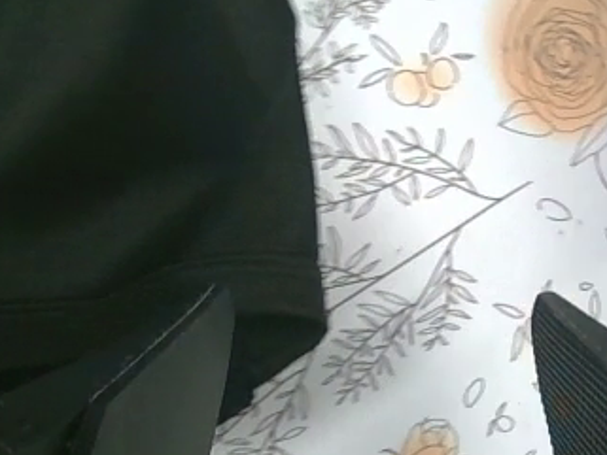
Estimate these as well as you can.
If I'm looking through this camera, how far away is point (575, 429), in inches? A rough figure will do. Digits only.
4
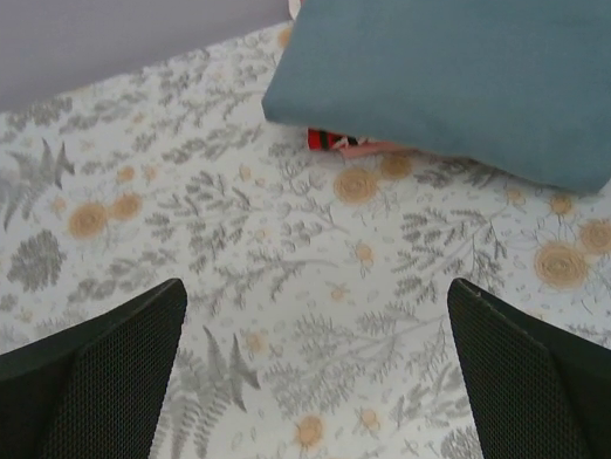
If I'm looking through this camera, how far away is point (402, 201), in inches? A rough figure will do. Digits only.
16
